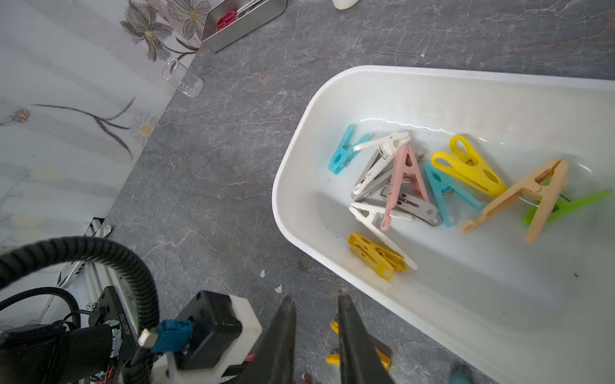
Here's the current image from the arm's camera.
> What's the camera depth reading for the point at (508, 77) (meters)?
approximately 0.142 m
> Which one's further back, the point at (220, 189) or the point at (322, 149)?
the point at (220, 189)
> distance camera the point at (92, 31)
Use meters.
approximately 0.428 m
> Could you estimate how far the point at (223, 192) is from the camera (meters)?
approximately 0.345 m
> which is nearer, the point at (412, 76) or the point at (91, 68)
the point at (412, 76)
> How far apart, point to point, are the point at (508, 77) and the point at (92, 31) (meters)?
approximately 0.670 m
